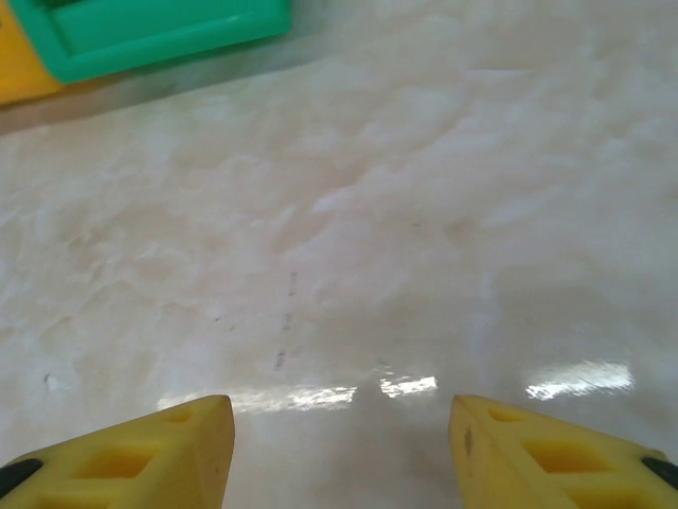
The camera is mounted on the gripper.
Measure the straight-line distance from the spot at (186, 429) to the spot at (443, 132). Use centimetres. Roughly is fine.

14 cm

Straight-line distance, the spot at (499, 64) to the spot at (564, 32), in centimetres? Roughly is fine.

3 cm

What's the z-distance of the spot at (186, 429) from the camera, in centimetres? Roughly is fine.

7 cm

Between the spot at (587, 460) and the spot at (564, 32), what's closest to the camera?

the spot at (587, 460)

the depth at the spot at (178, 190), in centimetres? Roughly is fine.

20 cm

